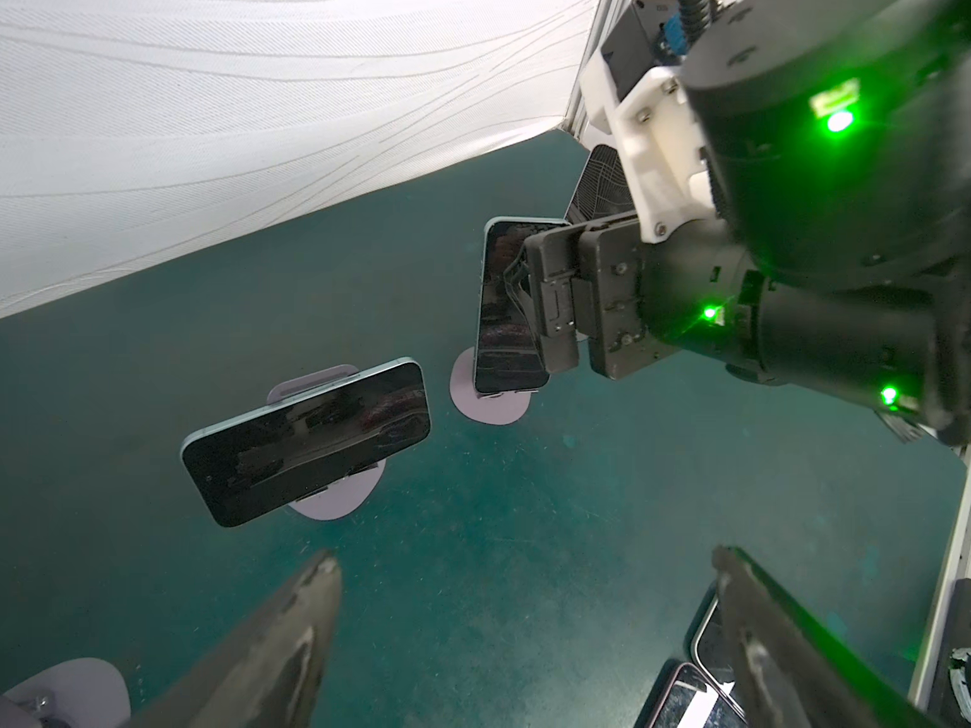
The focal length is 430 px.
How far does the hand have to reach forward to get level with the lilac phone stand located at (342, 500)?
193 millimetres in the pointing direction.

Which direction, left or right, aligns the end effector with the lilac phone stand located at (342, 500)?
I'd say left.

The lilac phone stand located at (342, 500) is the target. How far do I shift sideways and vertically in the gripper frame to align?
It's 147 millimetres left and 181 millimetres down in the gripper's frame.

